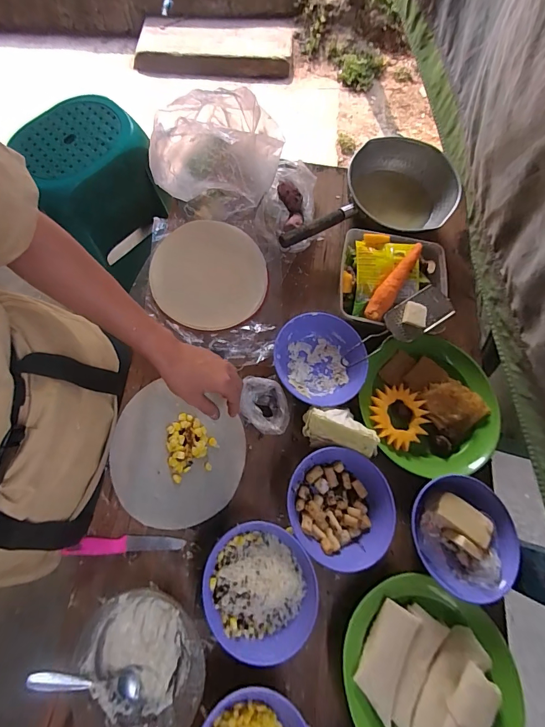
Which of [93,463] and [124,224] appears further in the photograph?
[124,224]

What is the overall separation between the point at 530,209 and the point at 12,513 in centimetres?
104.6

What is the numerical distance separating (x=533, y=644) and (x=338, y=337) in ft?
5.503

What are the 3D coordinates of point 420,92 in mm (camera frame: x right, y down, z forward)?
(924, -1712, 2151)

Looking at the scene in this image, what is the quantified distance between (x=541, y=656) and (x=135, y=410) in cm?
190.8

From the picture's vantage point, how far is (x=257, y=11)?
6.052ft

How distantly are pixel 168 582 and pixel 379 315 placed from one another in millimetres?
508

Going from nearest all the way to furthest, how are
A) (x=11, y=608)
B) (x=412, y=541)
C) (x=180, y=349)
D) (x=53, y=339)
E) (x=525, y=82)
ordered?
(x=53, y=339), (x=180, y=349), (x=412, y=541), (x=525, y=82), (x=11, y=608)

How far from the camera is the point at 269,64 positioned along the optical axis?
6.102ft

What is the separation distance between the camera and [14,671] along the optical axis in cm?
128.8

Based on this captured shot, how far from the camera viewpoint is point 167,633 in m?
0.589

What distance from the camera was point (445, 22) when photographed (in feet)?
3.318

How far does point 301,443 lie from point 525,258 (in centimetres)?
64.7

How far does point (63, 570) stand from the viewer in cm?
135.8

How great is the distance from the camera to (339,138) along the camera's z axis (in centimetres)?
188.9

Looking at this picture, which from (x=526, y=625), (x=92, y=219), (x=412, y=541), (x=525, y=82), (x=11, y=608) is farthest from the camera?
(x=526, y=625)

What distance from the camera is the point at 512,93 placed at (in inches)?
30.88

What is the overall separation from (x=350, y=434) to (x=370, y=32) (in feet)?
8.622

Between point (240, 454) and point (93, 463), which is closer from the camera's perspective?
point (93, 463)

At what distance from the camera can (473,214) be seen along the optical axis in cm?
99.3

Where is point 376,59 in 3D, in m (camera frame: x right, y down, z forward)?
(0.649, -1.894, 2.043)

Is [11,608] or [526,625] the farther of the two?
[526,625]

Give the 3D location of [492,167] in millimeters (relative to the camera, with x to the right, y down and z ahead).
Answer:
(521, -485, 894)
